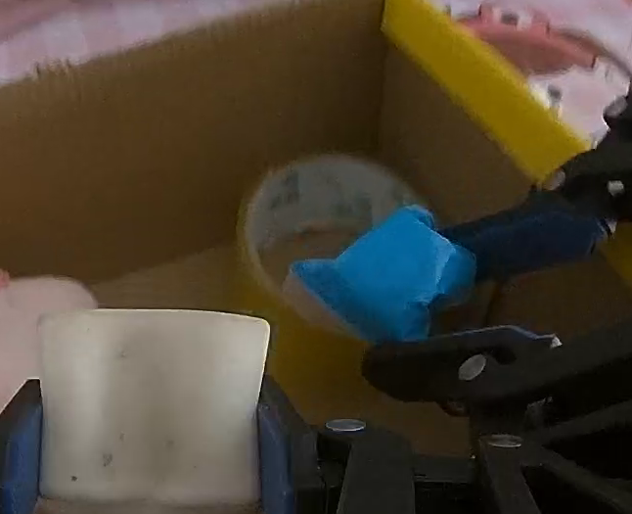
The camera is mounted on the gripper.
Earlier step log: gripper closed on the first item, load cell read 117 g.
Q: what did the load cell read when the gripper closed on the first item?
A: The load cell read 117 g.
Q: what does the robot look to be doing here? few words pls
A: Moving items in or out of a box
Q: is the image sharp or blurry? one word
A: Blurry
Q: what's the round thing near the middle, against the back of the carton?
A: It's a roll of tape with a yellowish outer side.
Q: I need to know which of point <65, 488> and point <166, 119> is farther from the camera.
A: point <166, 119>
